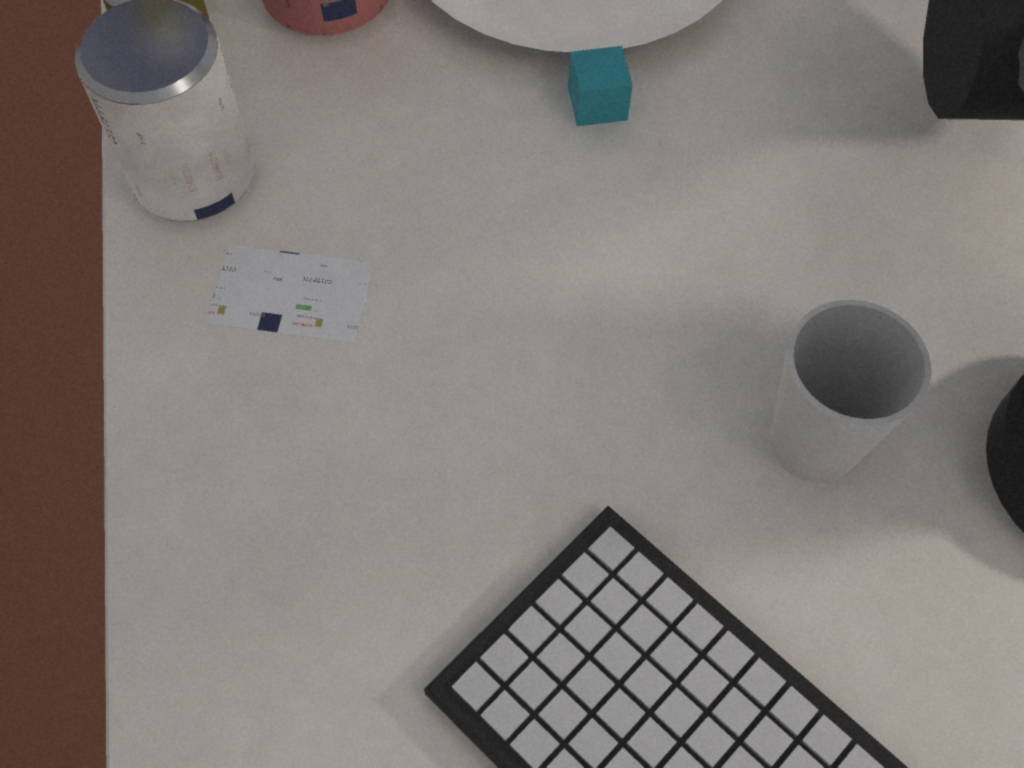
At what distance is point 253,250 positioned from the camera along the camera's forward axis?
684mm

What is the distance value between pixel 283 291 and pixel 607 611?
26.1 centimetres

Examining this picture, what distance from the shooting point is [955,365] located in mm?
651

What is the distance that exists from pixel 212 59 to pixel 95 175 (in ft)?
3.737

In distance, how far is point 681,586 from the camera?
22.72 inches

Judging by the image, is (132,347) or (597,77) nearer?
(132,347)

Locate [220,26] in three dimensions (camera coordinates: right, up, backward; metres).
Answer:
(-0.190, 0.233, -0.767)

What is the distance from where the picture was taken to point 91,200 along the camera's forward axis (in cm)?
163.9

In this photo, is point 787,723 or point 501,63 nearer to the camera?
point 787,723

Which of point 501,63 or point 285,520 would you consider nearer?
point 285,520

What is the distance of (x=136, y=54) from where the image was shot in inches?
24.00

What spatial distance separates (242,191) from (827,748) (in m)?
0.443

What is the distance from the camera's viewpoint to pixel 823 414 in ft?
1.767

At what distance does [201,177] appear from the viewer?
2.165 ft

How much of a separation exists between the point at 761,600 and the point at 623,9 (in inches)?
15.71

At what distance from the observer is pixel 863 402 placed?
0.610m

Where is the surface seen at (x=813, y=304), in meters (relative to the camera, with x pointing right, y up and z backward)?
(0.172, 0.045, -0.669)
